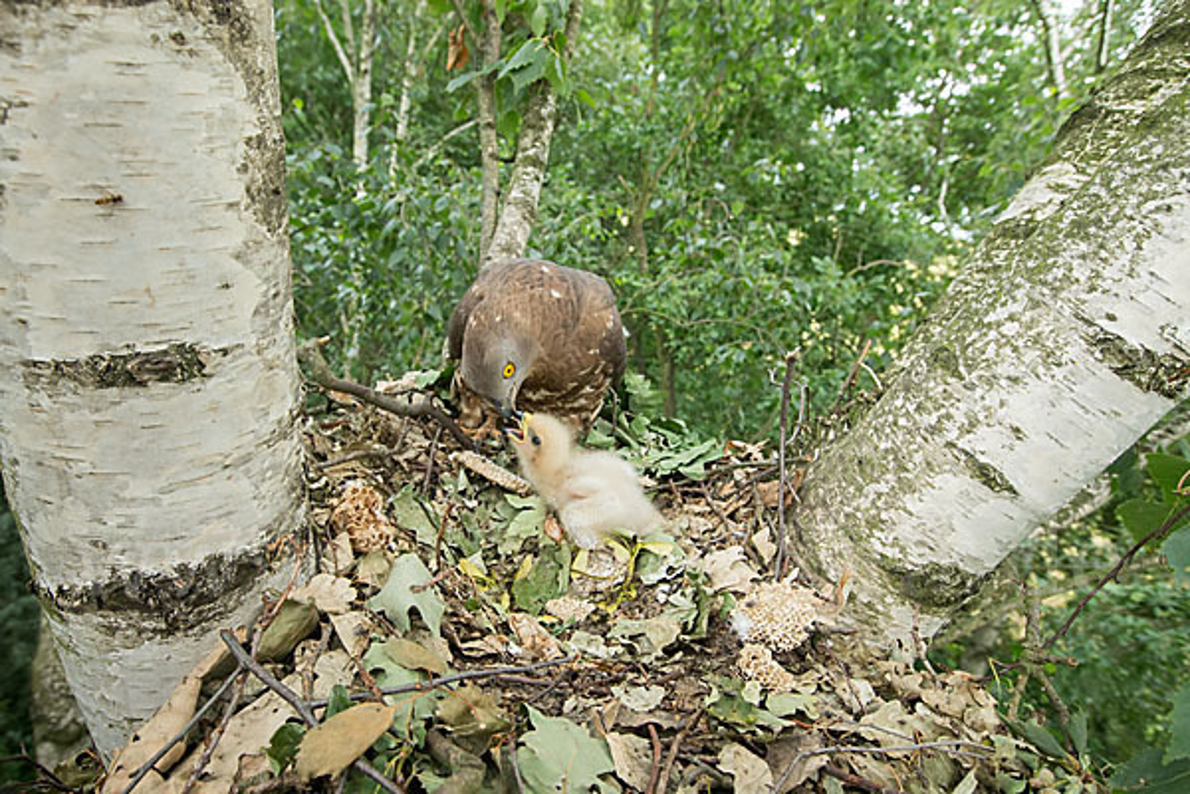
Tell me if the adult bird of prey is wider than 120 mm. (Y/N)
Y
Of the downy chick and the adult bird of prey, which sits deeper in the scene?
adult bird of prey
